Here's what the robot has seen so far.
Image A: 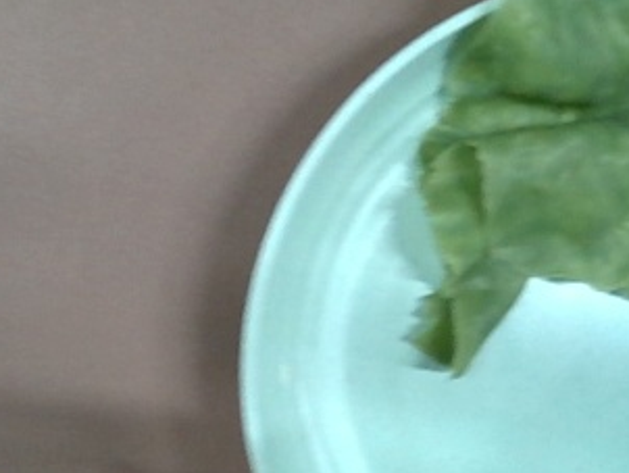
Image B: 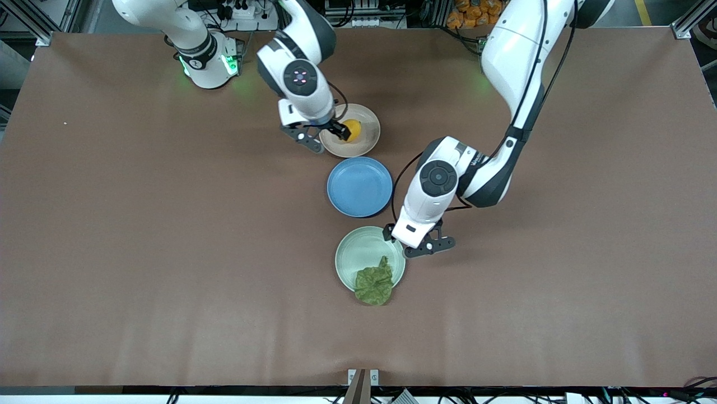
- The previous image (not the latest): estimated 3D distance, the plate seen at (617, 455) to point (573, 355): 0.03 m
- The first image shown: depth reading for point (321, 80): 0.22 m
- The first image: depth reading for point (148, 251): 0.22 m
